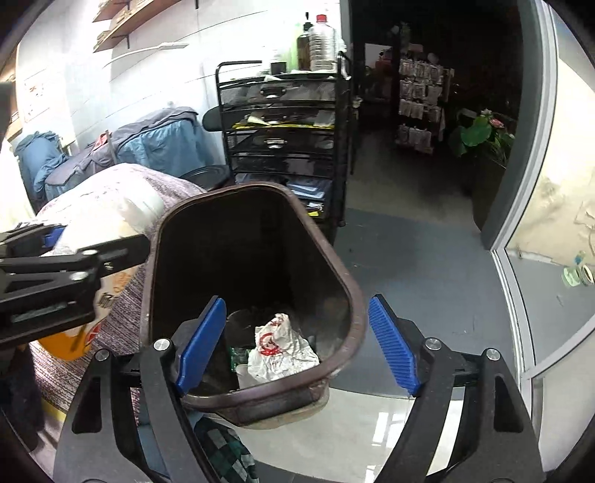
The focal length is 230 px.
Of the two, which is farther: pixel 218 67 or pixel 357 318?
pixel 218 67

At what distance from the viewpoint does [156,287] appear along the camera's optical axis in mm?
215

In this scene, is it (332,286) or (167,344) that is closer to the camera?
(167,344)

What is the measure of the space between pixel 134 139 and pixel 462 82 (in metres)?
3.09

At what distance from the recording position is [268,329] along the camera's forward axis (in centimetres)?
36.9

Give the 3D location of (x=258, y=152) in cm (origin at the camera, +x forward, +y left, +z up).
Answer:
(65.0, 12.2, 26.6)

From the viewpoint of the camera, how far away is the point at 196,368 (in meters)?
0.07

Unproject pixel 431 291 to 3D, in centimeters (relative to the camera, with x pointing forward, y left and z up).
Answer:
(92.8, -62.0, -24.2)

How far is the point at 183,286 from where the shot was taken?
1.073 ft

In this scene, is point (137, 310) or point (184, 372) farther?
point (137, 310)

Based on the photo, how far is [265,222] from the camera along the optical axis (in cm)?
38.9

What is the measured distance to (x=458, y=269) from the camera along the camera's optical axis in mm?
1009

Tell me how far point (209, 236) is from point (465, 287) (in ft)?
3.80

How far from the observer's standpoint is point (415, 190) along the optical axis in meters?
1.67

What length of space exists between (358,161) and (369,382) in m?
1.95

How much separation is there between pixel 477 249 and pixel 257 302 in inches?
52.96

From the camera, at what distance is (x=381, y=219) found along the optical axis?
136.9 cm
